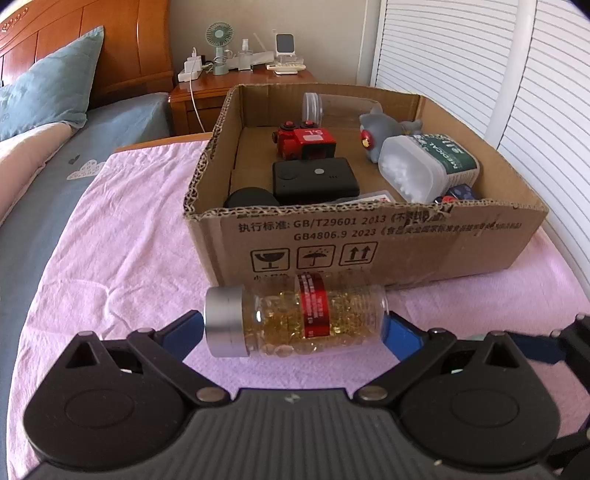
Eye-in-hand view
Comparing how far the spot at x=213, y=261 and the spot at x=395, y=32 are from the camera, the farther is the spot at x=395, y=32.
Comparing how far the spot at x=390, y=189 and the spot at x=377, y=263 are from the camera, the farther is the spot at x=390, y=189.
Comparing how far the spot at x=260, y=79 and the spot at x=286, y=154 are from the camera, the farther is the spot at x=260, y=79.
From the lens, the spot at x=89, y=218 is about 227 millimeters away.
Measured in 3D, the distance from the spot at x=89, y=218 to the spot at x=286, y=154 is 212 millimeters.
The actual distance between the spot at x=213, y=261 and the spot at x=377, y=263 is close to 93 millimeters.
